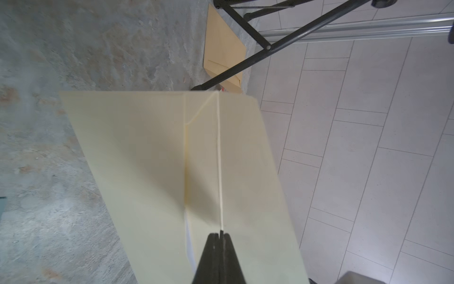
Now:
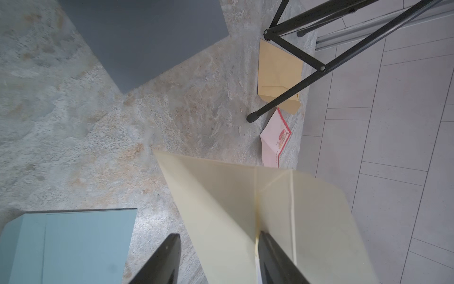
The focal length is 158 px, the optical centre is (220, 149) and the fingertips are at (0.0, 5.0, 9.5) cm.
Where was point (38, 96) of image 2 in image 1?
out of view
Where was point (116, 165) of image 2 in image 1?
out of view
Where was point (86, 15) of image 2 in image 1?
out of view
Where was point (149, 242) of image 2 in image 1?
[36, 247]
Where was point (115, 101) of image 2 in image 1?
out of view
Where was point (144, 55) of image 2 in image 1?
out of view
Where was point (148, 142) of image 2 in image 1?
[29, 88]
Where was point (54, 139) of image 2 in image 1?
out of view
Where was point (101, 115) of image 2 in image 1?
out of view
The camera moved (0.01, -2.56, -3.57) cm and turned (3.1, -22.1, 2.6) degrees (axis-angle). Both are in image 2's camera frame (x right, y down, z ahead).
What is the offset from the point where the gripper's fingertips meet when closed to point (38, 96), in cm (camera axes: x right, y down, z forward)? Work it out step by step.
Match in image 1: out of view, so can't triangulate
Depth ≈ 15.6 cm
Right of the camera ≈ -18.0 cm
Down from the camera ≈ -4.9 cm
From the fingertips = (right, down, depth) − fingertips = (-18.0, -4.9, 15.6) − (0.0, 5.0, 9.5) = (-18.0, -9.9, 6.1) cm
Is that point where the fingertips would close? no
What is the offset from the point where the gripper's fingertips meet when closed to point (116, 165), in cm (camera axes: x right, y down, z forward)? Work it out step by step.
Match in image 1: out of view, so can't triangulate
Depth ≈ 20.8 cm
Right of the camera = (x − centre x) × depth / focal length = (116 − 220) × 20.8 / 158 = -13.7 cm
Down from the camera = (y − centre y) × depth / focal length = (165 − 149) × 20.8 / 158 = 2.1 cm
From the fingertips = (right, down, depth) − fingertips = (-13.7, 2.1, 20.8) − (0.0, 5.0, 9.5) = (-13.7, -2.9, 11.3) cm
Is that point where the fingertips would close? no
